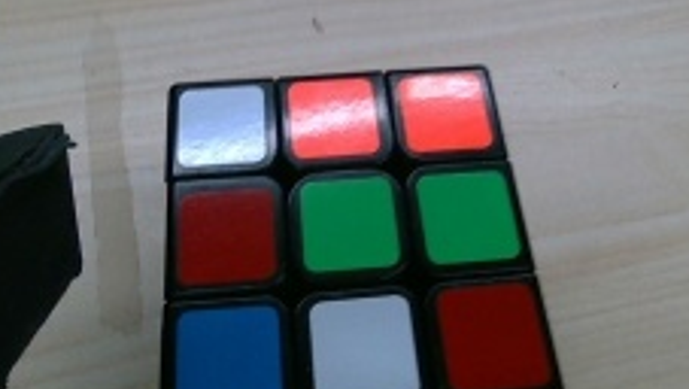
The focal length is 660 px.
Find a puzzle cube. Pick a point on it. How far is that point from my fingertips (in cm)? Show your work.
Where the fingertips would meet: pixel (396, 159), depth ~ 11.4 cm
Puzzle cube: pixel (356, 323), depth ~ 9.4 cm
Ahead = object depth - fingertip depth = 9.4 - 11.4 = -2.0 cm
Right of the fingertips ~ -0.7 cm
Down from the fingertips ~ 2.2 cm
Straight-line distance = sqrt(ahead**2 + right**2 + down**2) = sqrt((-2.0)**2 + (-0.7)**2 + 2.2**2) = 3.1 cm
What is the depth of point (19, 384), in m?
0.14
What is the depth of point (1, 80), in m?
0.18
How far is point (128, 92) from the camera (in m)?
0.18
